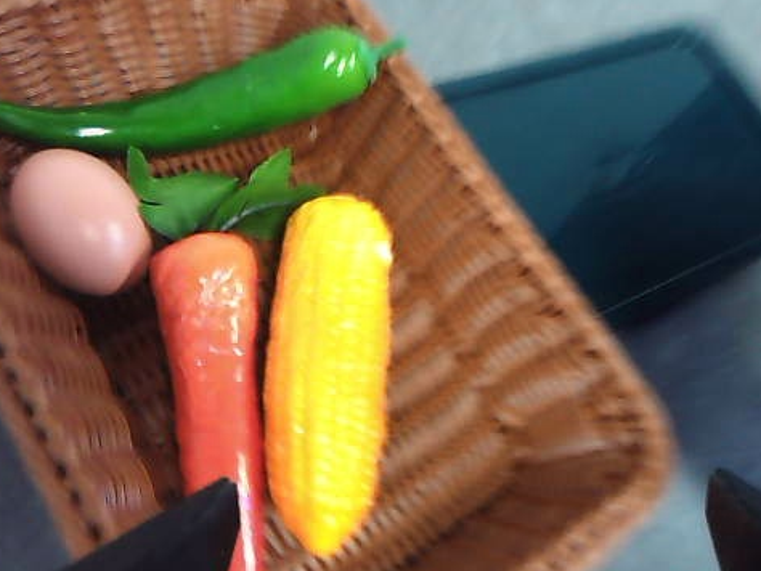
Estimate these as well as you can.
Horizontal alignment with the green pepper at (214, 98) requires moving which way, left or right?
It's left for the green pepper at (214, 98).

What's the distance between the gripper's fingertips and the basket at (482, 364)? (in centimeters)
About 20.2 cm from the basket at (482, 364).

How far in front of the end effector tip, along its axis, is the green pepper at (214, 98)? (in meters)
About 0.217 m.

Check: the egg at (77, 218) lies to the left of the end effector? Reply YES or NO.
YES

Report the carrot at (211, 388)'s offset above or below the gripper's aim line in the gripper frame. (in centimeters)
Move 4.4 cm down.

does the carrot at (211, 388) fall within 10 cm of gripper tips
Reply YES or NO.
NO

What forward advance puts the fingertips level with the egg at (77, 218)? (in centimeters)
15.4 cm from the fingertips.

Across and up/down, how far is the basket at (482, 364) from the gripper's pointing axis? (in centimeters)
Move 0.2 cm right and 6.2 cm down.

